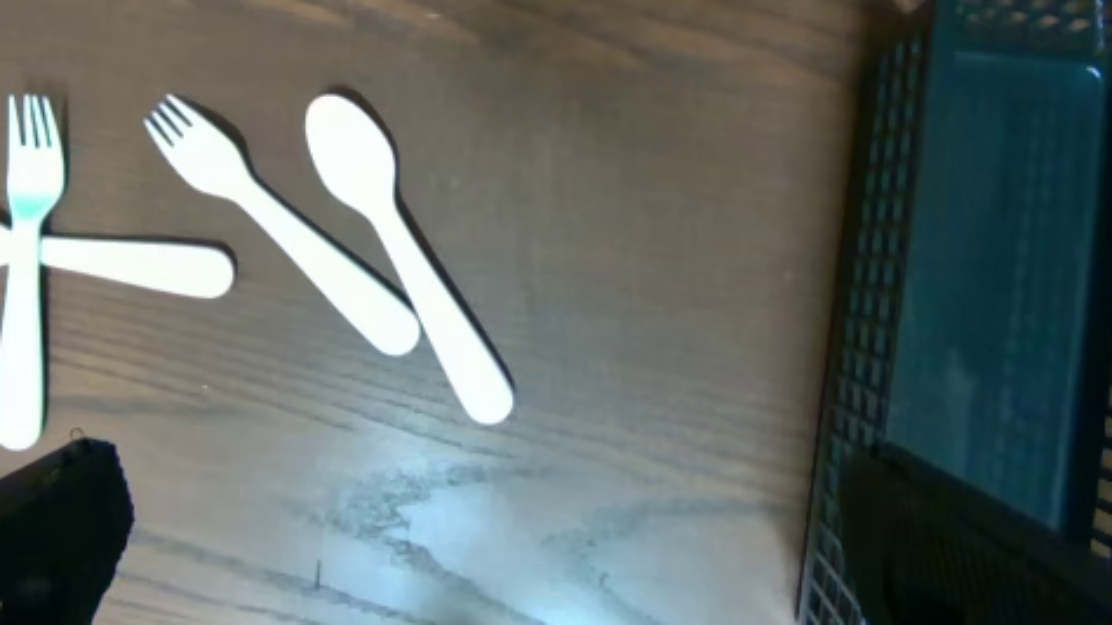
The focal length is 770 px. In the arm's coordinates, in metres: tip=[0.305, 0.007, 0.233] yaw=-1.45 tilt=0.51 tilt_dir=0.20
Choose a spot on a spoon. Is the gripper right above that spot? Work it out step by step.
Spoon: pixel (443, 318)
Where the gripper would land: (492, 319)
Offset right in the image ≈ -0.022 m
Offset up in the image ≈ 0.001 m
Image right, in the arm's axes = (cos(yaw), sin(yaw)) = (cos(-1.45), sin(-1.45)) = (0.121, -0.993)
Image up, in the arm's axes = (-sin(yaw), cos(yaw)) = (0.993, 0.121)
Move = offset right * image right + offset up * image up = -0.022 * (0.121, -0.993) + 0.001 * (0.993, 0.121) = (-0.002, 0.022) m
Target = tip + move = (0.305, 0.007) + (-0.002, 0.022) = (0.303, 0.029) m
Distance to move = sqrt((-0.002)^2 + 0.022^2) = 0.022 m
Lined up (within 0.02 m)? 0.022 >= 0.02, so no
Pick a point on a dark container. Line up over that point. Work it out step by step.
Dark container: pixel (1030, 259)
Where the gripper would land: (492, 319)
Offset right in the image ≈ 0.230 m
Offset up in the image ≈ 0.029 m
Image right, in the arm's axes = (cos(yaw), sin(yaw)) = (cos(-1.45), sin(-1.45)) = (0.121, -0.993)
Image up, in the arm's axes = (-sin(yaw), cos(yaw)) = (0.993, 0.121)
Move = offset right * image right + offset up * image up = 0.230 * (0.121, -0.993) + 0.029 * (0.993, 0.121) = (0.057, -0.225) m
Target = tip + move = (0.305, 0.007) + (0.057, -0.225) = (0.362, -0.218) m
Distance to move = sqrt(0.057^2 + (-0.225)^2) = 0.232 m
Lined up before moving (within 0.02 m)? 0.232 >= 0.02, so no
